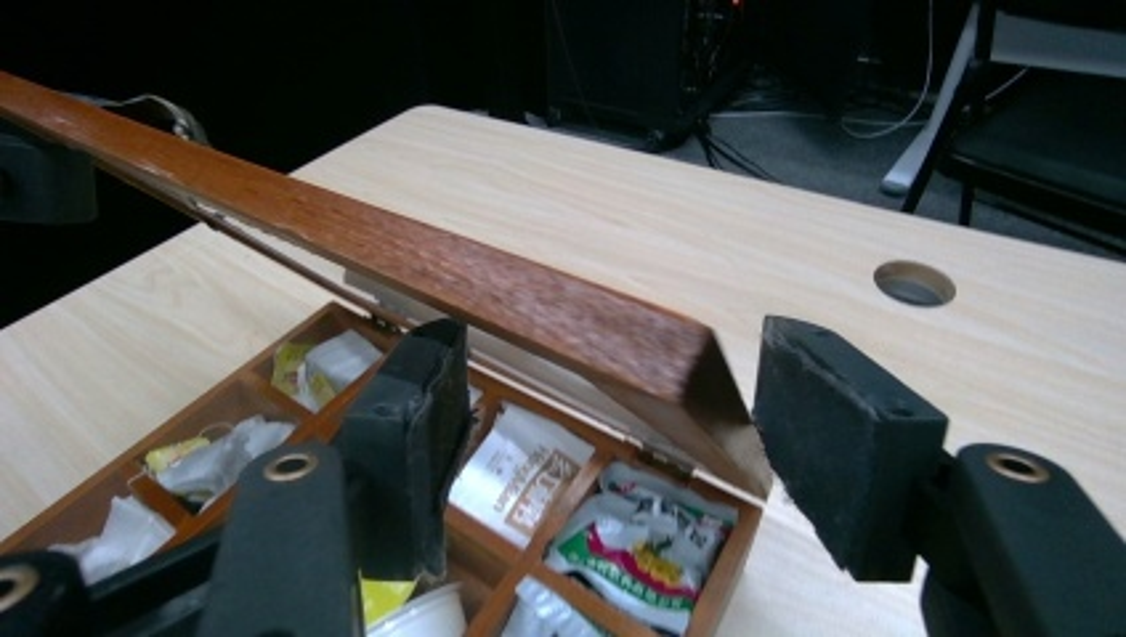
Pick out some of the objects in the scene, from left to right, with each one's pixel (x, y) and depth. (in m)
- white packet: [131, 532]; 0.247 m
- brown wooden box: [487, 566]; 0.227 m
- white packet: [527, 457]; 0.261 m
- black chair: [1047, 147]; 0.895 m

